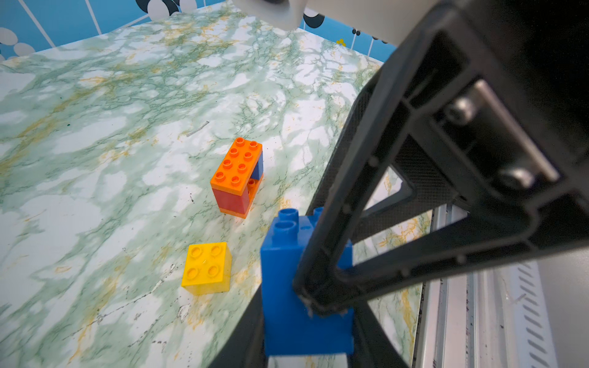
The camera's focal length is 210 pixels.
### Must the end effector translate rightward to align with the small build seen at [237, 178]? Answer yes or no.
no

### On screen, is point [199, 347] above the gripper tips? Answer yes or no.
No.

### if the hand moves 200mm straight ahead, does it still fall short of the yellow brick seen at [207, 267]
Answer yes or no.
no

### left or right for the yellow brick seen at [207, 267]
The answer is left.

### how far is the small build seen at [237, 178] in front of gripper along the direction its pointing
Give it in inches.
Something like 4.8in.

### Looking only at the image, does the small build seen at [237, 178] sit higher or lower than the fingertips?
In the image, the small build seen at [237, 178] appears higher than the fingertips.

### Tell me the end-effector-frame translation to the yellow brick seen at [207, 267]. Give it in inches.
It's 3.3in to the left, 2.5in down and 2.5in forward in the gripper's frame.

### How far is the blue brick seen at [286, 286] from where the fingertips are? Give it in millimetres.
29mm, roughly.

